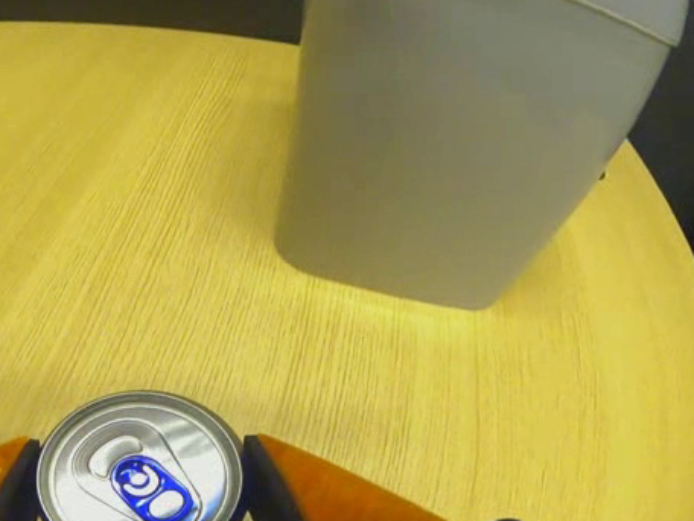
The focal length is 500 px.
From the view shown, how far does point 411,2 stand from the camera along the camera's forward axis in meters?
0.193

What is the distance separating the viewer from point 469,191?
10.94 inches

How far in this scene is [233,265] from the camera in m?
0.317

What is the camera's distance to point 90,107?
39.3cm

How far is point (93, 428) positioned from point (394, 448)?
193mm

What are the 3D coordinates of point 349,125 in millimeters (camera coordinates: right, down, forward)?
(5, -79, 249)

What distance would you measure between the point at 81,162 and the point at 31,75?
0.653ft

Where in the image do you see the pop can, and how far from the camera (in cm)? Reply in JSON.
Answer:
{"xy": [143, 501], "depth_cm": 11.1}

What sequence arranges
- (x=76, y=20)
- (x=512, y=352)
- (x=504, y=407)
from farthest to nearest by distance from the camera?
(x=76, y=20)
(x=512, y=352)
(x=504, y=407)

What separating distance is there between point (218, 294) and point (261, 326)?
36 millimetres

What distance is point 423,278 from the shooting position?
0.331 meters

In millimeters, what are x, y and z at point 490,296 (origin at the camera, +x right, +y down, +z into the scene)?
(108, 29, 344)

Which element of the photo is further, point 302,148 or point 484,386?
point 484,386

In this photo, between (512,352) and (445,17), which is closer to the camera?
(445,17)

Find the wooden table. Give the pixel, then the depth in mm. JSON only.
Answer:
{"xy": [14, 197], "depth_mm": 297}

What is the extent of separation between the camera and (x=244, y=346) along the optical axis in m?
0.280

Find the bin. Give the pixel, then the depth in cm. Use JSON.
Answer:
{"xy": [455, 121], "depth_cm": 24.3}

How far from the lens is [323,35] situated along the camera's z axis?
21.5 centimetres

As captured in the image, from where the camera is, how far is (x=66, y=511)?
0.101m
